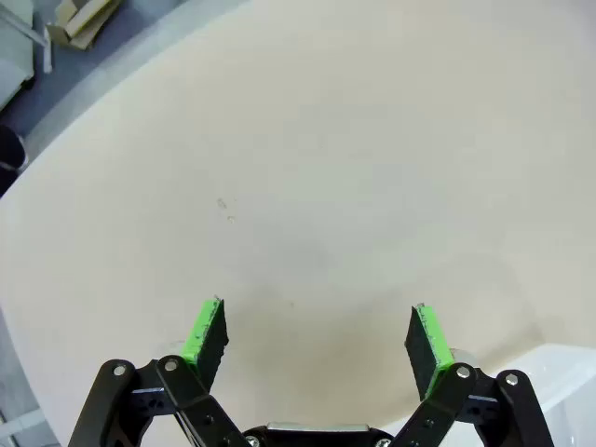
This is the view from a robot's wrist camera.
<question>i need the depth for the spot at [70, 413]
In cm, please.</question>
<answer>26.0</answer>
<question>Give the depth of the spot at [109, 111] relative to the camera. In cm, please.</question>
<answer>28.3</answer>
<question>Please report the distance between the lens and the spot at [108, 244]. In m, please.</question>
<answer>0.267</answer>
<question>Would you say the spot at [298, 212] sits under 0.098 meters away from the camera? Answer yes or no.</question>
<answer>no</answer>
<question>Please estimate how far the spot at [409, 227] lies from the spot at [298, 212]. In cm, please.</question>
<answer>8.0</answer>
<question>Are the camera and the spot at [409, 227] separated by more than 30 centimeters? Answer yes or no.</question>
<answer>no</answer>
